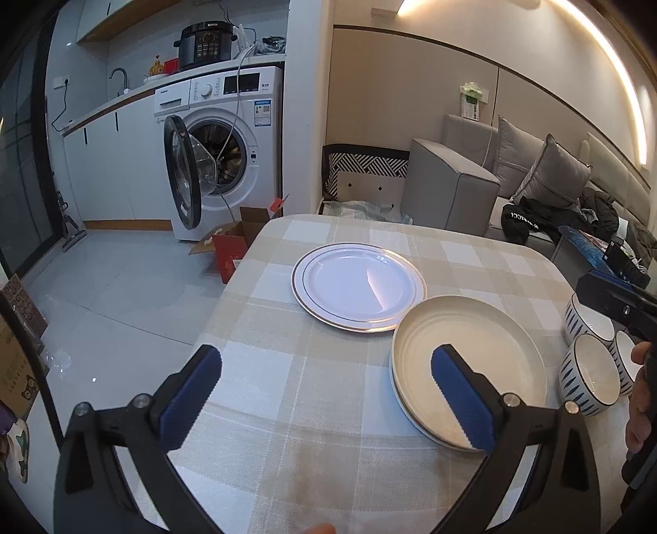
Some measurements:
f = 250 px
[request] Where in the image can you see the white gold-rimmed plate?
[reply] (359, 285)
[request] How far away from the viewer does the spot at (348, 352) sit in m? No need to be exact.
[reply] approximately 0.26 meters
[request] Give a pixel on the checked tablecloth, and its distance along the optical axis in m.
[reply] (263, 328), 0.27 meters
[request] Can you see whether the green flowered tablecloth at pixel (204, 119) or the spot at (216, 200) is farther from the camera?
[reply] I don't see the green flowered tablecloth anywhere in the frame.
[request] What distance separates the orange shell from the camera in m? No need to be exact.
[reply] I don't see any orange shell in this image.
